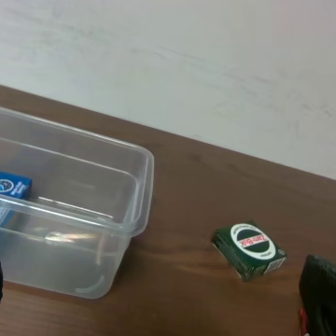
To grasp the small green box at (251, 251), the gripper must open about 66 mm.
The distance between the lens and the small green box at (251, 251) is 342 mm.
